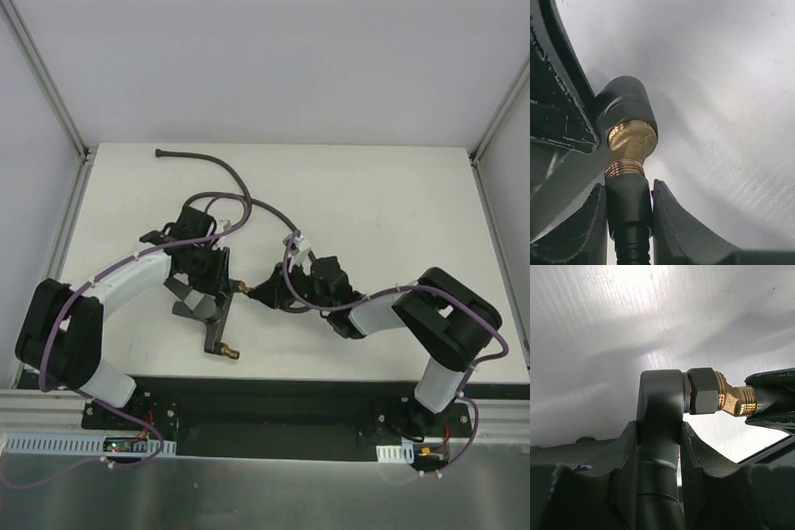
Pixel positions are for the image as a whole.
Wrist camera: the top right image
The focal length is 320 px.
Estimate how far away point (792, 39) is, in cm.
19.8
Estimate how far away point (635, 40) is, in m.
0.279
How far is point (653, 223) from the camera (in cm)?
13.2
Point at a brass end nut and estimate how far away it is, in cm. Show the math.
Position in the image: (631, 144)
Edges: (609, 147), (653, 151)
Size in pixels = sqrt((653 - 609)^2 + (151 - 147)^2) = 44 px
Actual size: about 2.2 cm
Distance from the camera = focal length * actual size / size in pixels = 320 * 2.2 / 44 = 16.0 cm
